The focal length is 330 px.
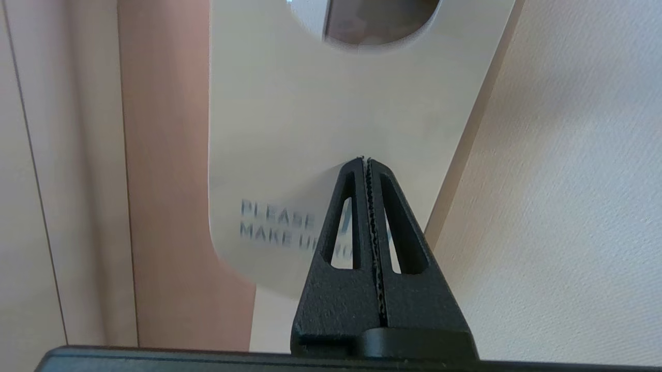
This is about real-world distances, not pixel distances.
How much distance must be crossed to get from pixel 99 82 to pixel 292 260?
381mm

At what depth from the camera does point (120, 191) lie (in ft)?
1.523

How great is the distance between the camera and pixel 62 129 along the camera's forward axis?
1.189 ft

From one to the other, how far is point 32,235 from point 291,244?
389mm

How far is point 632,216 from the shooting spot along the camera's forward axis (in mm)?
114

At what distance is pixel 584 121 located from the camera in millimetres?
115

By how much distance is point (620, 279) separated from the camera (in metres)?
0.120

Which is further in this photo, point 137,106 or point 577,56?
point 137,106

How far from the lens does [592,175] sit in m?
0.117

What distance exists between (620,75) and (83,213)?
1.659ft

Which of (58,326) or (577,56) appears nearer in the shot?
(577,56)

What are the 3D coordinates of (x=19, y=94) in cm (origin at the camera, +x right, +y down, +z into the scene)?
(-30.4, -9.0, 32.3)

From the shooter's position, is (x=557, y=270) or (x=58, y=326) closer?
(x=557, y=270)

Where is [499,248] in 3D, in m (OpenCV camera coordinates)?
(0.071, 0.026, 0.141)

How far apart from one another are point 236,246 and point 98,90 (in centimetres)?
36.1

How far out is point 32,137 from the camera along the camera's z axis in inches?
13.48

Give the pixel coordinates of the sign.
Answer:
(311, 119)

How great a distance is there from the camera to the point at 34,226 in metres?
0.368
